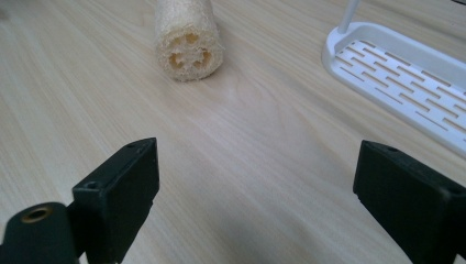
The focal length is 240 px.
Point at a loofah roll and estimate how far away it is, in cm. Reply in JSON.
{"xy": [188, 46], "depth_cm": 16.7}
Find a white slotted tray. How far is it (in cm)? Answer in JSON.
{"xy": [405, 75], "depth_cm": 19.1}
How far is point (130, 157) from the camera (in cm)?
7.4
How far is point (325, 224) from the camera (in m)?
0.13
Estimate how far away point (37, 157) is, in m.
0.16
